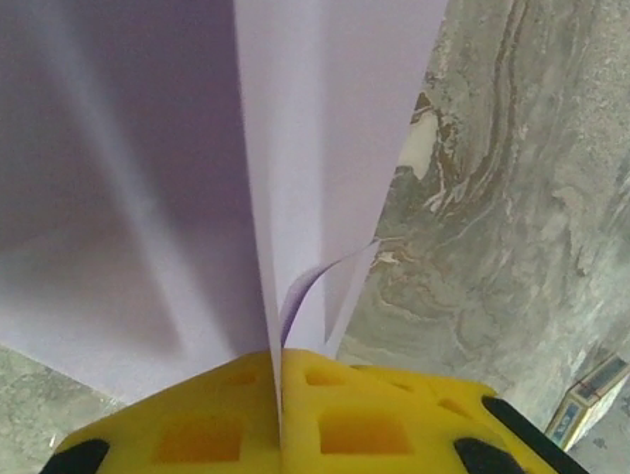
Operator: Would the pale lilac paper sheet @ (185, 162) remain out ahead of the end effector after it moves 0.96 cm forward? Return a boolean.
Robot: true
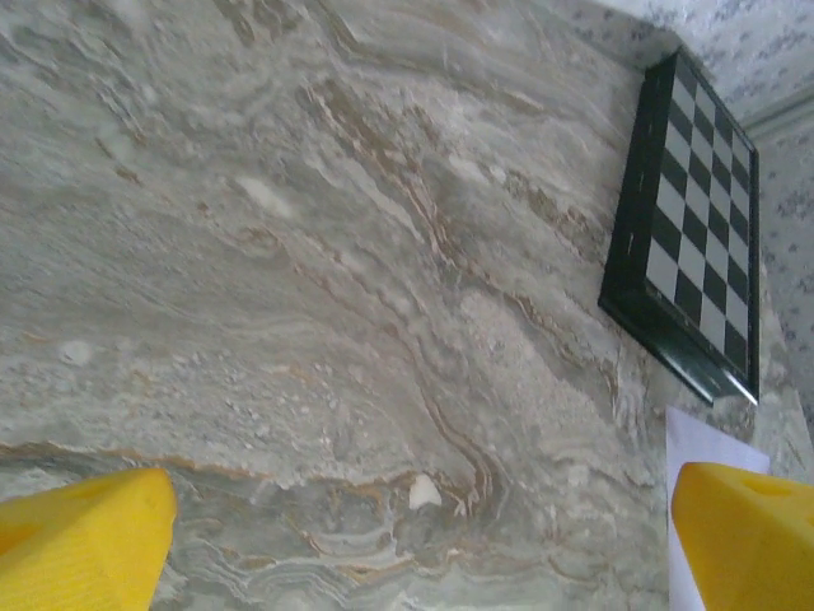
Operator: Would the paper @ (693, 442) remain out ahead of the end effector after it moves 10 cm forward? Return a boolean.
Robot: true
